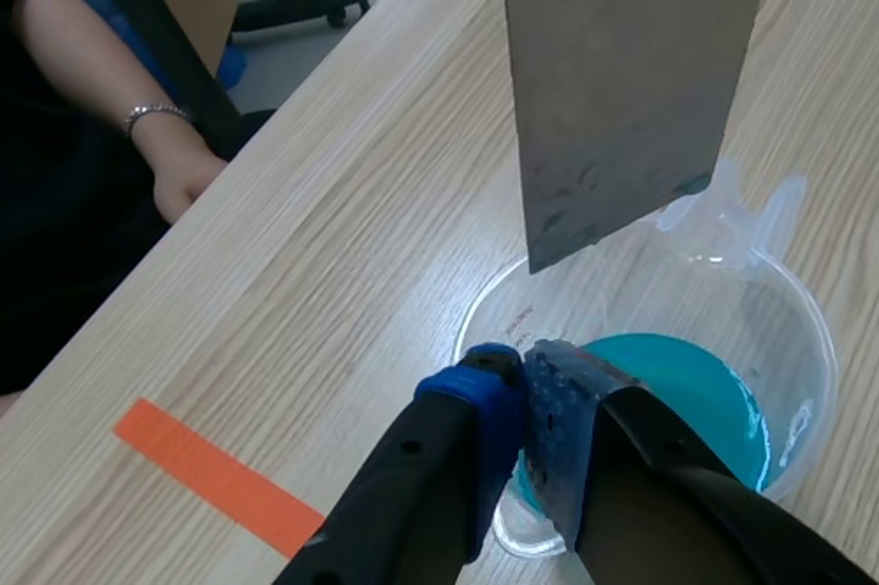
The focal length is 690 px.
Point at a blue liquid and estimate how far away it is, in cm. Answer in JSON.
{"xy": [695, 382], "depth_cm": 22.9}
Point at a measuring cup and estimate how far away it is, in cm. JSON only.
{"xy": [686, 296], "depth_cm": 21.9}
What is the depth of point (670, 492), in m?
0.08
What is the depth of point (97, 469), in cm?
30.9
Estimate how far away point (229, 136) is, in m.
1.29
